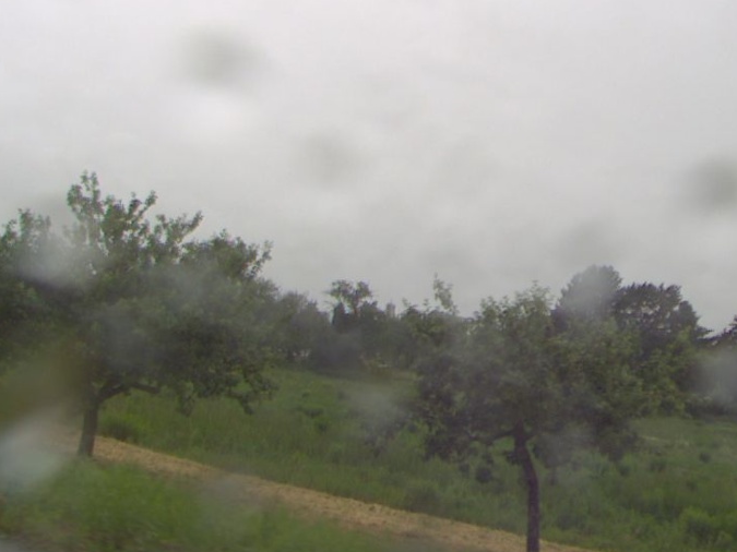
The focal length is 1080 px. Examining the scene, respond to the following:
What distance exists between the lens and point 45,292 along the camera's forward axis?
78.8 ft

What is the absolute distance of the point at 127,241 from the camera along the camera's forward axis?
80.2ft

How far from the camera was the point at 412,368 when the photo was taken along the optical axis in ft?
62.7

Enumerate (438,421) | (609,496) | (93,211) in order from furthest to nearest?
(609,496)
(93,211)
(438,421)

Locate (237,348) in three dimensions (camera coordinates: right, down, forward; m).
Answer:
(-2.90, 1.60, 24.60)

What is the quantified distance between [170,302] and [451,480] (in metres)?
14.8

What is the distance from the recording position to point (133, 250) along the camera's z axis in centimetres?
2454

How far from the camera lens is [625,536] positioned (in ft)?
96.9

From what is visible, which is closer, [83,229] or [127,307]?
[127,307]

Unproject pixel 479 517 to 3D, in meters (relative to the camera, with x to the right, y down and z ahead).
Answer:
(3.28, 6.82, 30.87)

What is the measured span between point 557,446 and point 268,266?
9.40m

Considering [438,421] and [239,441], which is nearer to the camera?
[438,421]

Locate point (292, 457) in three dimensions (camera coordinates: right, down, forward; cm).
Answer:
(-268, 636, 3891)

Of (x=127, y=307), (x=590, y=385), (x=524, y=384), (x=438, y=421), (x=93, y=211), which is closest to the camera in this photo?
(x=524, y=384)

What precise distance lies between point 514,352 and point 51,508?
11.4 m

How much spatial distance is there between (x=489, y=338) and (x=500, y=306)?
0.64 m

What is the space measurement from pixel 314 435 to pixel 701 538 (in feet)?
48.6

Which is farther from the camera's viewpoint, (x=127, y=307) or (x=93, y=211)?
(x=93, y=211)

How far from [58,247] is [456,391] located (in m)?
11.5

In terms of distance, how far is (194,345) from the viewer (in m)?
23.1

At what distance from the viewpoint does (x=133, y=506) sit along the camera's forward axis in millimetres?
6437

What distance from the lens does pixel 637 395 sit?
19189 millimetres

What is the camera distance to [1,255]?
23102 mm
